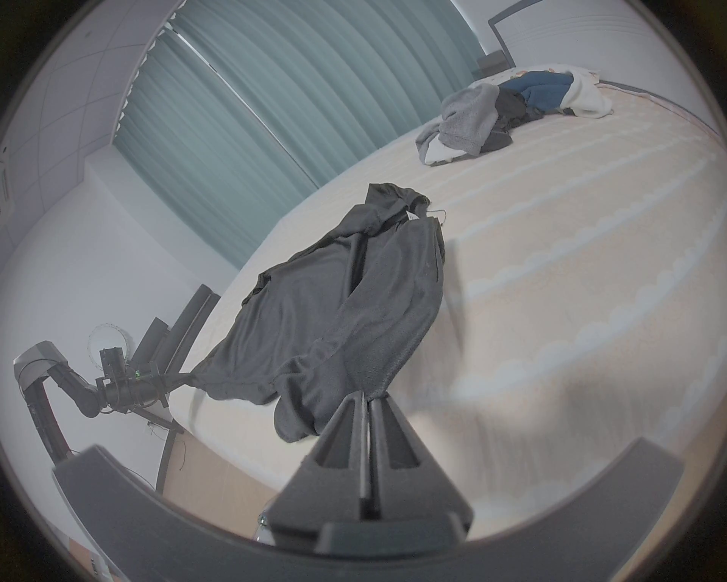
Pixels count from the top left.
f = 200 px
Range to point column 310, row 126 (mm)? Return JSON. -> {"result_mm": 1188}
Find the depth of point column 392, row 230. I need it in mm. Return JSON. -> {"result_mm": 263}
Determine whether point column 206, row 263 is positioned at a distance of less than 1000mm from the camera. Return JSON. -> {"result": false}
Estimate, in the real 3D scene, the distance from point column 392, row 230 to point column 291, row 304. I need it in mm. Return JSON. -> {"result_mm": 194}
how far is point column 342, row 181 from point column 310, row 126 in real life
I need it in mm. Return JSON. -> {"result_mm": 828}
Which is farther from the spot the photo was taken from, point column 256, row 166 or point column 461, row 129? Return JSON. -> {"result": "point column 256, row 166"}
